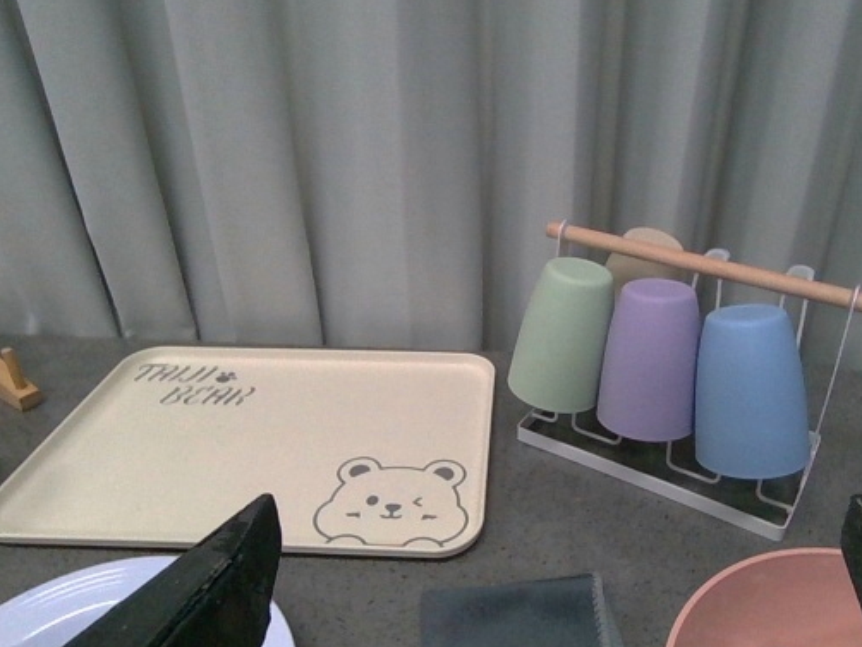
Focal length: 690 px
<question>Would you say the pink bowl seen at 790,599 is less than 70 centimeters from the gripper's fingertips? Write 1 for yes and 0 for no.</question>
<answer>1</answer>
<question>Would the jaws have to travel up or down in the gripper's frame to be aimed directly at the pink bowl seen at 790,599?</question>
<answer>down</answer>
